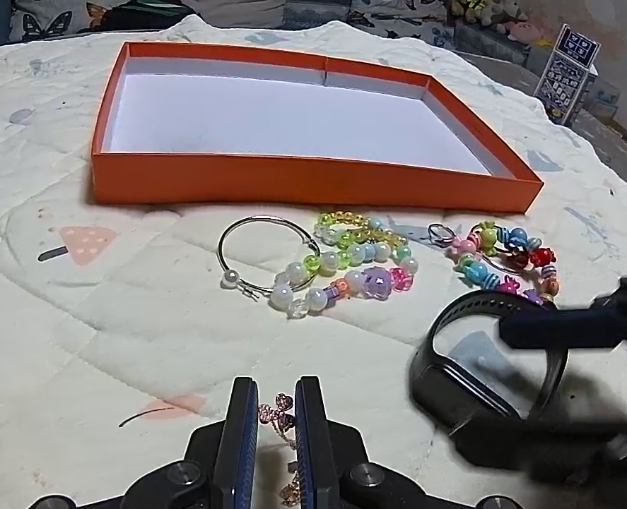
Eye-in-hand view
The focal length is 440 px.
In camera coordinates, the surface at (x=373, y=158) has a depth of 0.302 meters.
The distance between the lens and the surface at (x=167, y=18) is 1.288 meters.
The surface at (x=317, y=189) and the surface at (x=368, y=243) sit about 0.041 meters from each other.
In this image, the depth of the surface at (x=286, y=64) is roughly 0.366 meters.
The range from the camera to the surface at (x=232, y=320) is 0.174 meters.
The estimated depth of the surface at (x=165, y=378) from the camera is 0.149 meters.
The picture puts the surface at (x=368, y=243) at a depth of 0.225 meters.
